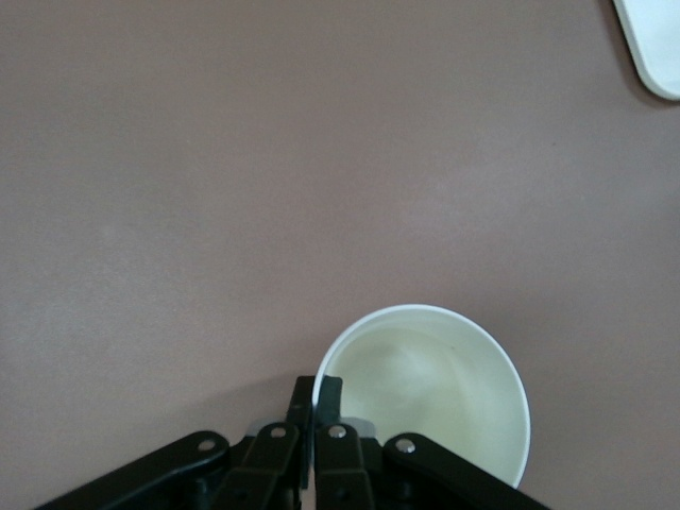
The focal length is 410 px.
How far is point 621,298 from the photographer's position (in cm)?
32.3

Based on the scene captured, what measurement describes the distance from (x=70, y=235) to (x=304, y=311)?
0.161 metres

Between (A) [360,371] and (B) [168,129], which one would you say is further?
(B) [168,129]

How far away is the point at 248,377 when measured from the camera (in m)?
0.270

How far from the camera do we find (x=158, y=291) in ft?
0.885

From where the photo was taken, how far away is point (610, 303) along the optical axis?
1.052 feet

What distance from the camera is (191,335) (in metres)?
0.269

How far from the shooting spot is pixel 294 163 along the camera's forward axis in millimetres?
298

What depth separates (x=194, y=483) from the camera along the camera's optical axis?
0.105 meters

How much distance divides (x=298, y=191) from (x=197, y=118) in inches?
3.49

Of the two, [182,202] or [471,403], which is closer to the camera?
[471,403]

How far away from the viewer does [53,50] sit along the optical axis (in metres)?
0.283

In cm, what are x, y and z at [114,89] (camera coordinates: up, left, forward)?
(11.9, 16.0, 28.6)

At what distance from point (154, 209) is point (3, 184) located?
0.095m

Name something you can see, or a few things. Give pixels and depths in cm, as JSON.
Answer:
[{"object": "cup", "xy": [436, 393], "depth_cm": 20.1}]

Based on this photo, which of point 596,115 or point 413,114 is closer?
point 413,114

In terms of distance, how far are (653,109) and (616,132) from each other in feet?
0.151

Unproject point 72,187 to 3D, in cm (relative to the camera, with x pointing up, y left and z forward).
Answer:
(4.8, 18.0, 27.1)
